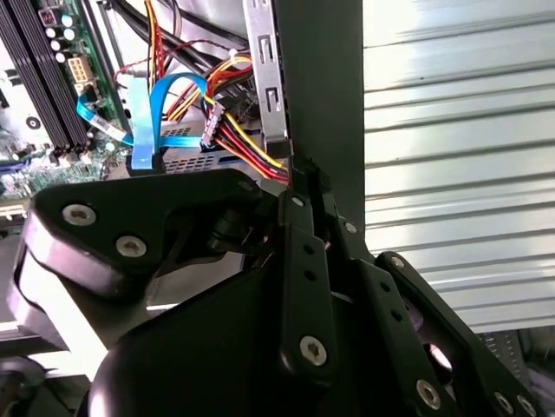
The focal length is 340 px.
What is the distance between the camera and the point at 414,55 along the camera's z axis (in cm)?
31.0

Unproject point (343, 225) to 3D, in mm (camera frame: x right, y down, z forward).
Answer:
(25, 7, 130)

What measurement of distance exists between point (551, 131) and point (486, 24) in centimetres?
13.9

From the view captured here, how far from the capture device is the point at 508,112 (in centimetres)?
33.9

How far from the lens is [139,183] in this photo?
8.8 cm

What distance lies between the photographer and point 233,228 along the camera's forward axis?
0.111 metres

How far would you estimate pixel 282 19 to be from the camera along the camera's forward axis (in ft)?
0.466

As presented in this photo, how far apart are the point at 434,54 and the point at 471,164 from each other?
129mm

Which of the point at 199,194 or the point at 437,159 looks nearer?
the point at 199,194

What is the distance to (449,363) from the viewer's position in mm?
94

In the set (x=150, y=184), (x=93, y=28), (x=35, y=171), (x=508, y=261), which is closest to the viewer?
(x=150, y=184)

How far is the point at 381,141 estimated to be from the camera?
1.158 ft

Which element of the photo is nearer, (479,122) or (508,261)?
(479,122)

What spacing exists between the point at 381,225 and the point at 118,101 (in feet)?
1.022

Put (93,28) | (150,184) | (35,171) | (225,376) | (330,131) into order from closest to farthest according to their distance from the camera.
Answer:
(225,376)
(150,184)
(330,131)
(93,28)
(35,171)

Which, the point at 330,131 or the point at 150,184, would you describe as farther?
the point at 330,131

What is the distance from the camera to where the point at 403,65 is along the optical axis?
0.314m

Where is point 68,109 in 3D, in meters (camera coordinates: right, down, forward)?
(-0.186, -0.087, 0.304)

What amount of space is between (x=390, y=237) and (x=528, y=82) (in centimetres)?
20.8

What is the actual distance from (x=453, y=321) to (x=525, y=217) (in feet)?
1.279

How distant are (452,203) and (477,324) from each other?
0.224 meters

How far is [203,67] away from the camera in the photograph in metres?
0.245

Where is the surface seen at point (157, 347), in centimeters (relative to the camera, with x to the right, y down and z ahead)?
(-2.1, 2.5, 6.1)
